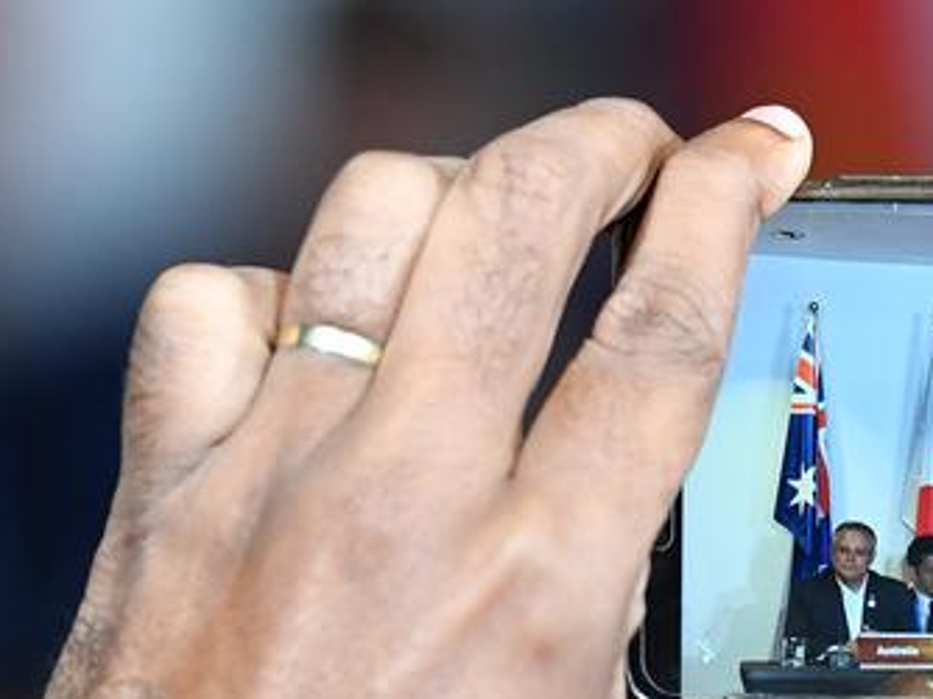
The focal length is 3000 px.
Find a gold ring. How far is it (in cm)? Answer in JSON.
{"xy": [331, 342], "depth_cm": 52.7}
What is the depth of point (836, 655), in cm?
78.9
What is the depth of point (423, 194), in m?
0.538
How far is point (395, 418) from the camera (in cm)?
51.3
